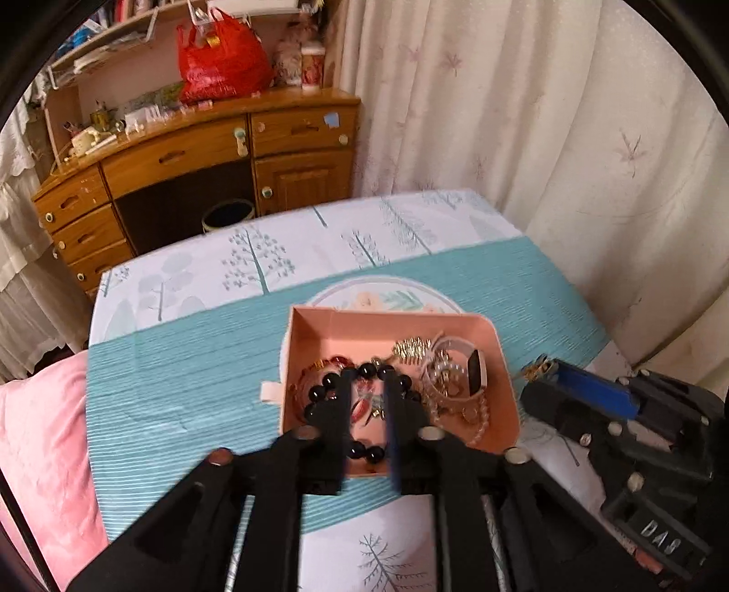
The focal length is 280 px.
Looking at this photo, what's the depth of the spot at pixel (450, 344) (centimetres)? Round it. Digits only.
25
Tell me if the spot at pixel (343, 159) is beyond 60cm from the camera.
yes
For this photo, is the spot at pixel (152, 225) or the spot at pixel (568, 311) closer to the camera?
spot at pixel (568, 311)
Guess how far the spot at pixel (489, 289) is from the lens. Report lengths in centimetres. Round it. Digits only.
33
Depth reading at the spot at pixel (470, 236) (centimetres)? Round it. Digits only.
39
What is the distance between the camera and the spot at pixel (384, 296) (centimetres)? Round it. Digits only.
30
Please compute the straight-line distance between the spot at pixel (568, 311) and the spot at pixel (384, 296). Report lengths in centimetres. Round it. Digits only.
27
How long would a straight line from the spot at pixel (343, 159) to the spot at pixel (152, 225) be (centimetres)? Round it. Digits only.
82
